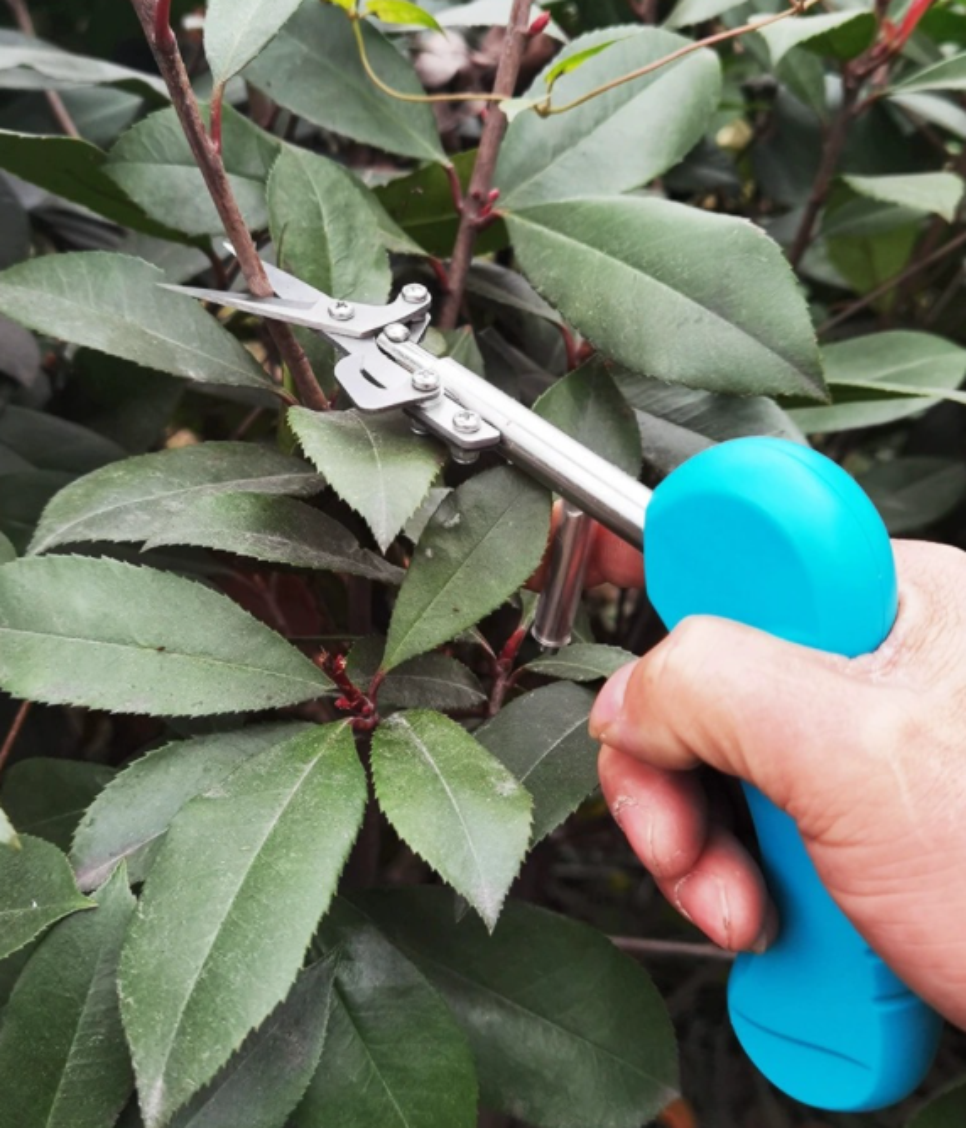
I'm curious how wide the green leaf at [674, 292] is.
4.3 centimeters
How much jaw opening does the plant stem at [826, 168] require?
0.5 centimeters
Please estimate the real-world length of the green leaf at [674, 292], taking its longest visible dimension.
8.7 centimeters
Width of the metal shaft at [539, 446] please.
1.1 centimeters
Can you tell me whether the leaf midrib at [233, 902] or the plant stem at [826, 168] is closer to the camera?
the leaf midrib
Tell me how far into the scene the metal shaft at [539, 446] sits, measured from the camera.
37.1 centimeters
